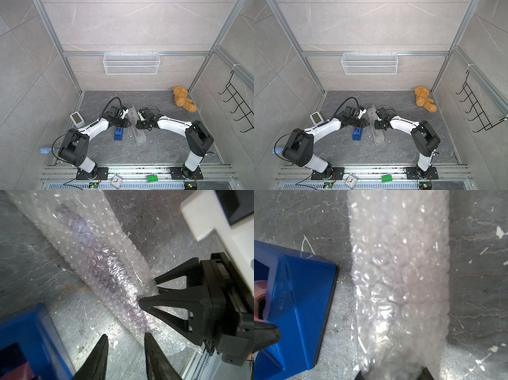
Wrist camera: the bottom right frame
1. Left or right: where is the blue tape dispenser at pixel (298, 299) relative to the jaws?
Left
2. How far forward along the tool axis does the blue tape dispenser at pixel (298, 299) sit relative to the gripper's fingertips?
Roughly 5.6 centimeters
